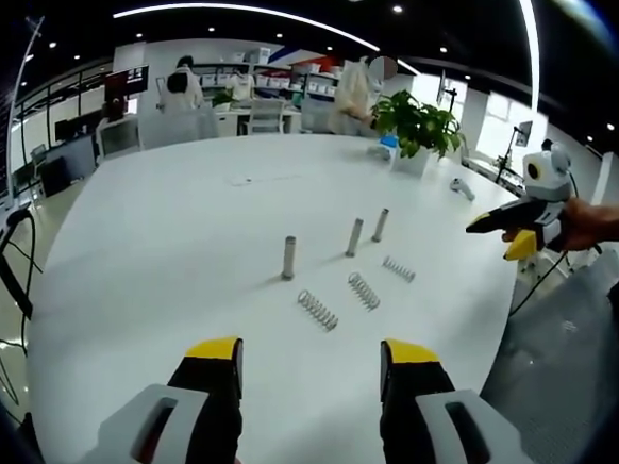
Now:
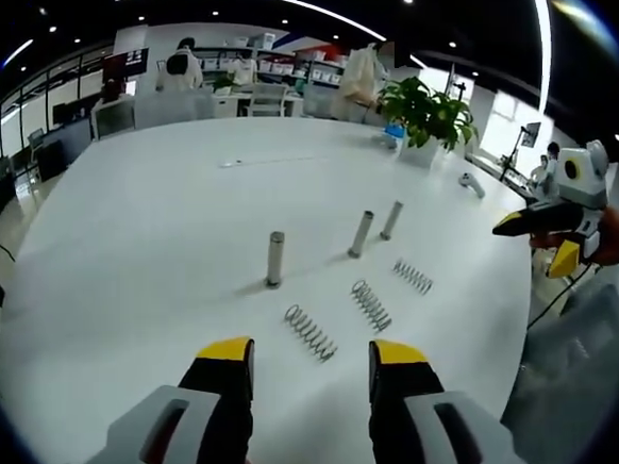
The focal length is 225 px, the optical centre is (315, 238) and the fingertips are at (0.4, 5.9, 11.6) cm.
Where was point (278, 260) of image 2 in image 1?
[291, 258]
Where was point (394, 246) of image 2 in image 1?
[382, 247]
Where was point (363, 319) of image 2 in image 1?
[357, 301]
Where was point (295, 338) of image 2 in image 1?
[306, 315]
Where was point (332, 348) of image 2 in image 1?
[334, 320]
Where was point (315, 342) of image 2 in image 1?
[321, 317]
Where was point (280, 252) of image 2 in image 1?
[293, 252]
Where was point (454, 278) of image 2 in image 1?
[439, 271]
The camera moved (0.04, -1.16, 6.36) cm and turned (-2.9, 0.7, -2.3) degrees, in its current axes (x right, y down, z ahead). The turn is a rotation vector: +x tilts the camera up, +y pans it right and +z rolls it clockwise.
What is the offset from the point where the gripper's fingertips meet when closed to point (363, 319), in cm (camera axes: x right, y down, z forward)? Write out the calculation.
Match in image 1: (357, 301)
Lens distortion: small
With the camera's turn undone = (357, 301) rotated by (2.9, -0.7, 2.3) degrees = (351, 290)
Disparity in y = 290 - 319 = -29 px
Pixels from centre = 290 - 238 = 52 px
Depth = (focal length * move down - pixels from centre * move ahead) / disparity = (225 * (-1.16) - 52 * 6.36) / (-29) = (-261 - 330.72) / (-29) = -591.72 / (-29) = 20.4 cm
Right of the camera ~ 4.6 cm
Down from the camera ~ 7.8 cm
From the fingertips = (right, down, depth) - fingertips = (4.6, 7.8, 20.4) - (0.4, 5.9, 11.6) = (4.2, 1.9, 8.8) cm
Would closing now pinch that exact spot? no
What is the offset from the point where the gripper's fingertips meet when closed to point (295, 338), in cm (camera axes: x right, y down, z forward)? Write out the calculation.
Match in image 1: (306, 315)
Lens distortion: too large to triangulate
Estimated depth ~ 16.9 cm
Right of the camera ~ -1.7 cm
Down from the camera ~ 8.1 cm
From the fingertips = (right, down, depth) - fingertips = (-1.7, 8.1, 16.9) - (0.4, 5.9, 11.6) = (-2.1, 2.2, 5.3) cm
Would closing now pinch that exact spot? no
